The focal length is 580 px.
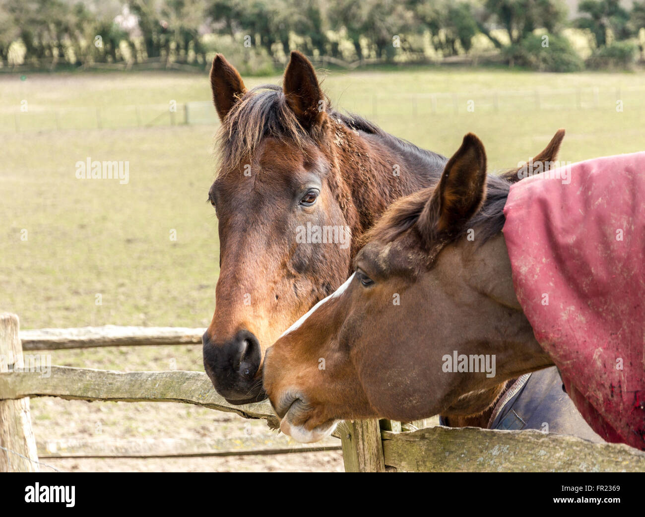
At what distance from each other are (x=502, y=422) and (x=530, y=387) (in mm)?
185

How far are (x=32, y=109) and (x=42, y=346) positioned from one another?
34.3 meters

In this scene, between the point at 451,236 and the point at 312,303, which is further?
the point at 312,303

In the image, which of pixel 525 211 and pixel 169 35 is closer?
pixel 525 211

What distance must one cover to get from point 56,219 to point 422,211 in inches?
556

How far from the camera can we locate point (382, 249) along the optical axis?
5.85ft

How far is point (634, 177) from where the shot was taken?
1466 millimetres

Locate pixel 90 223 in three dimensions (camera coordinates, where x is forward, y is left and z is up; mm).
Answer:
(13766, 5527, 845)

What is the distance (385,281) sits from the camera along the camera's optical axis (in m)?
1.79

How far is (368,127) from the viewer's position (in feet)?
11.1

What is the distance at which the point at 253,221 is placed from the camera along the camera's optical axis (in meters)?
2.62

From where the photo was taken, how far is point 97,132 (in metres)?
27.4

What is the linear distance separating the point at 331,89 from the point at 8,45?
52.3 m

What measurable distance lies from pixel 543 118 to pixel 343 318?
29.1 meters

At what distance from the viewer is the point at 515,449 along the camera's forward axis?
5.97 feet

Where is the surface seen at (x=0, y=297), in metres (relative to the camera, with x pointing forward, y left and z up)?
(8.84, 4.92, -0.60)

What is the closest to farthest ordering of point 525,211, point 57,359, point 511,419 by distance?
point 525,211 < point 511,419 < point 57,359

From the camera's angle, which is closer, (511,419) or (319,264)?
(511,419)

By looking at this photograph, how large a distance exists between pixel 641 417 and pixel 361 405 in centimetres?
81

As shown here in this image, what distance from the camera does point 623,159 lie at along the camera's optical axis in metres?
1.51

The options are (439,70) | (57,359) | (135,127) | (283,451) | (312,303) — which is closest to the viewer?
(312,303)

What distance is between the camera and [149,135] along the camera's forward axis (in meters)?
27.1

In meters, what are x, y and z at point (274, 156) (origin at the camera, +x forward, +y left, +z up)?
(2.76, 0.23, 0.49)
